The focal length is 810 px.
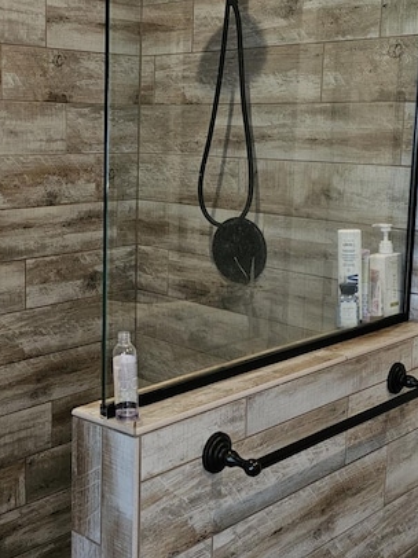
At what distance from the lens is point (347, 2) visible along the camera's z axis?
66.5 inches

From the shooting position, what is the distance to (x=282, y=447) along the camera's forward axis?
60.4 inches

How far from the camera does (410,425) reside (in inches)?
76.7

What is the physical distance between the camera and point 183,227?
1.40 meters

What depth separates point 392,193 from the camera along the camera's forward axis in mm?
1922

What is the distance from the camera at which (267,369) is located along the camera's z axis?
5.09 feet

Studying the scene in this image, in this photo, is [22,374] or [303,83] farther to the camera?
[22,374]

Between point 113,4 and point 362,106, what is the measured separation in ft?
2.52

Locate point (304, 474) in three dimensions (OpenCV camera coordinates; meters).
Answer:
(0.18, 0.38, 1.61)

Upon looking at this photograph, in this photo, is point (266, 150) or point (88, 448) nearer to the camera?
point (88, 448)

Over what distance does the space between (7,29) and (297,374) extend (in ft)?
4.09

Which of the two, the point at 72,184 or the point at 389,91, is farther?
the point at 72,184

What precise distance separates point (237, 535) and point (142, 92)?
788mm

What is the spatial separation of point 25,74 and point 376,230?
1038mm

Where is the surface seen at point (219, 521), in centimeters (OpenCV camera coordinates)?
(1, 41, 141)

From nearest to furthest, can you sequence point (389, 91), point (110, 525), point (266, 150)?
point (110, 525), point (266, 150), point (389, 91)

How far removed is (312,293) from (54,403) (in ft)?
3.45

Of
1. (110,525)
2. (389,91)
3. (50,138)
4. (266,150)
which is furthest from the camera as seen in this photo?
(50,138)

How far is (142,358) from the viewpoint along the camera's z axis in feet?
4.32

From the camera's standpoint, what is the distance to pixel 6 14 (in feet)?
6.90

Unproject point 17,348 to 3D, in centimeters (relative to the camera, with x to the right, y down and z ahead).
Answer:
(-55, 20, 230)

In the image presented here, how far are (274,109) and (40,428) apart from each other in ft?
4.33

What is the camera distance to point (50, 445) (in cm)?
245
